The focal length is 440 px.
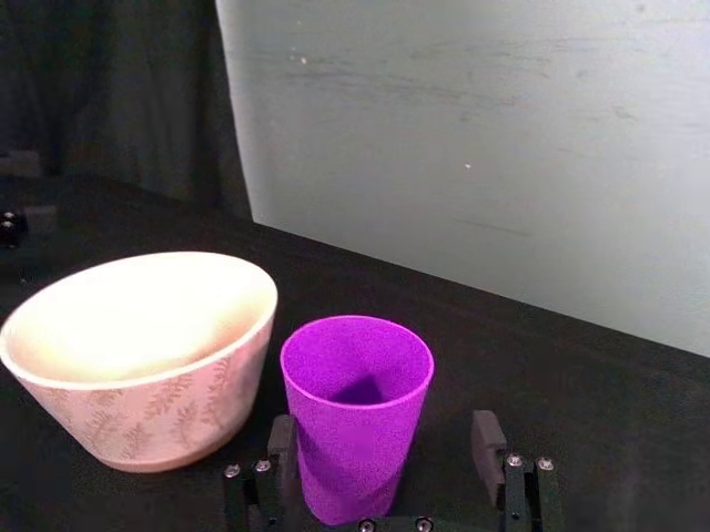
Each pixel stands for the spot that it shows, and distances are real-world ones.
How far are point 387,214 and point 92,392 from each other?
657 millimetres

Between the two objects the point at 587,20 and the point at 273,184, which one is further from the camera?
the point at 273,184

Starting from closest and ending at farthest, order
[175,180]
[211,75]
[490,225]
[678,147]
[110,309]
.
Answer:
[110,309] → [678,147] → [490,225] → [211,75] → [175,180]

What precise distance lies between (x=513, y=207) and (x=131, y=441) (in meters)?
0.60

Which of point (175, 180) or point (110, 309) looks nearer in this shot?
point (110, 309)

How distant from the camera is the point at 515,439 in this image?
0.27m

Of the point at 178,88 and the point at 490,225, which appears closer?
the point at 490,225

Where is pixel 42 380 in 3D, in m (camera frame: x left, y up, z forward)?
(0.128, -0.047, 0.178)

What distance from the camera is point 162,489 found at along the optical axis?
8.90 inches

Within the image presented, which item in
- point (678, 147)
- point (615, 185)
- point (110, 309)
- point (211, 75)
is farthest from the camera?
point (211, 75)

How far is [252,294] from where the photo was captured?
0.27 meters

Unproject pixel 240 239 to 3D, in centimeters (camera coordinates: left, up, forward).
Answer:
(13.2, 3.1, 50.8)

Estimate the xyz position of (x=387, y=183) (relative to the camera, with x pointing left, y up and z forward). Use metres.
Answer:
(-0.059, 0.147, 0.770)

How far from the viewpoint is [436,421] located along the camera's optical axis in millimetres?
284

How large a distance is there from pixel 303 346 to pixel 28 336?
0.14 meters

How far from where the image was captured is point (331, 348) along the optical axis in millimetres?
214

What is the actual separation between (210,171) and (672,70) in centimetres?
73.6

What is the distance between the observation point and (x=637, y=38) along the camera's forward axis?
1.678ft

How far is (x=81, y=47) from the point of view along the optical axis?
73.1cm

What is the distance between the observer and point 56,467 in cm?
23.6

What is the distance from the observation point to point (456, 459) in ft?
0.85

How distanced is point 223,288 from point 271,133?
0.66m

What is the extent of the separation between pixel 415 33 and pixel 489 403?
0.57 meters
